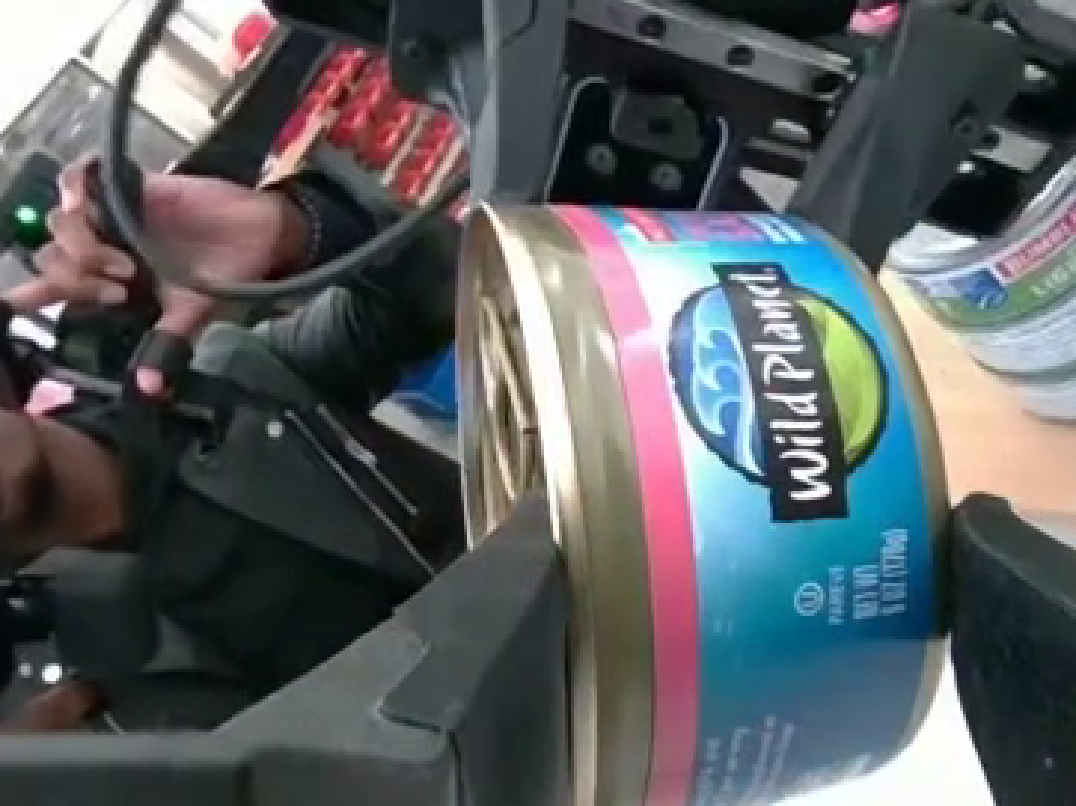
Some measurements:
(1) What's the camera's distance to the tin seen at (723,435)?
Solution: 93mm.
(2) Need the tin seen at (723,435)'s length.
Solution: 66mm.
